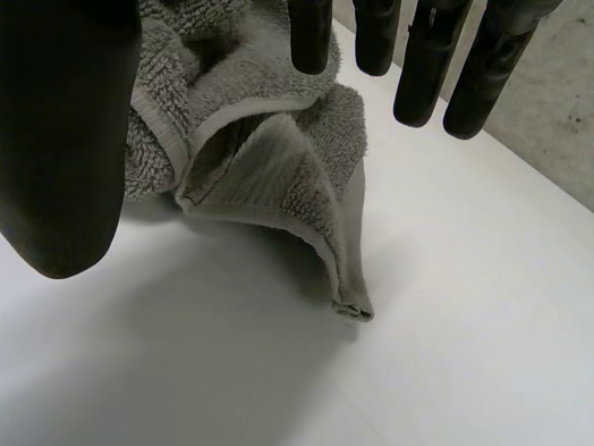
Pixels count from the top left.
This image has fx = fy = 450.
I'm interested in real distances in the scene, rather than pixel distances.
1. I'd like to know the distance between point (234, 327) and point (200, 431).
0.041 m
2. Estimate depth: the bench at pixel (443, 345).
0.223 m
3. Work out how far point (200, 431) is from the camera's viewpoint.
0.137 m
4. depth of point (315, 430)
0.155 m
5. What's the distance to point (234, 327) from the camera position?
0.169 m
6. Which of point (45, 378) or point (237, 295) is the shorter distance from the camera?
point (45, 378)
